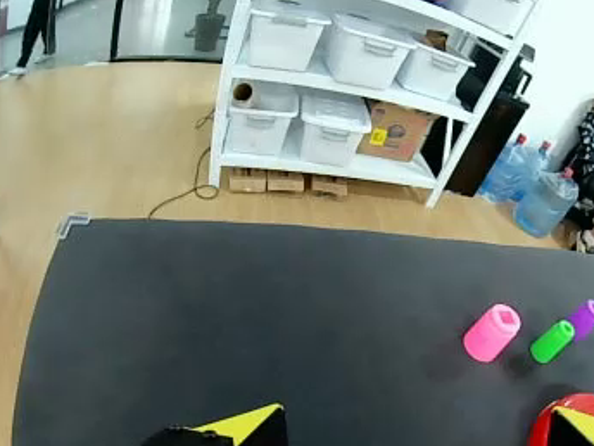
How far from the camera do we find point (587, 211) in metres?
1.830

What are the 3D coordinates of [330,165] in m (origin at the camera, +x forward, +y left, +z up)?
(1.627, -0.143, 0.259)

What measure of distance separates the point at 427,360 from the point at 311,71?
125.6 centimetres

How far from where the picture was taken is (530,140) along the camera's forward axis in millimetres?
2008

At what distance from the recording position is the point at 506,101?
1.575m

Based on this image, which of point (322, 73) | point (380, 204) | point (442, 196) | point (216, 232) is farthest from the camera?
point (442, 196)

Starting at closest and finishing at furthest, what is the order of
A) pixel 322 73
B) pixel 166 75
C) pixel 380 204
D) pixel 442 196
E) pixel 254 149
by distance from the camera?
1. pixel 322 73
2. pixel 254 149
3. pixel 380 204
4. pixel 442 196
5. pixel 166 75

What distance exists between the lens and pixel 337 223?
1.590 meters

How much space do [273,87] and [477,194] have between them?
1397 millimetres

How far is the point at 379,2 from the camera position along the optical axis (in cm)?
146.9

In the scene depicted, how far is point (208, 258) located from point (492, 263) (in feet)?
1.201

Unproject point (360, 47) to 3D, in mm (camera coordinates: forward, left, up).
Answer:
(1242, -187, 659)

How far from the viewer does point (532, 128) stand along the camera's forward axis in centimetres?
193.8

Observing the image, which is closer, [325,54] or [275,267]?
[275,267]

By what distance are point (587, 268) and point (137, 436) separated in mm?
696

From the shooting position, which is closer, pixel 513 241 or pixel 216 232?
pixel 216 232

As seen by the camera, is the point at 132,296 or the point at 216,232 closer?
the point at 132,296

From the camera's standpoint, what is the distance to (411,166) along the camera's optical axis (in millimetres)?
1807

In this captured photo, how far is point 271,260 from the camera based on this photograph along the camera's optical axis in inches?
14.88

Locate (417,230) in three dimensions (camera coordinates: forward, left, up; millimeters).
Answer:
(1672, -570, -33)

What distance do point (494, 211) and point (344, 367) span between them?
6.658 ft

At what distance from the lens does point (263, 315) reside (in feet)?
1.063

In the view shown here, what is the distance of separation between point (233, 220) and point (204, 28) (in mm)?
1859
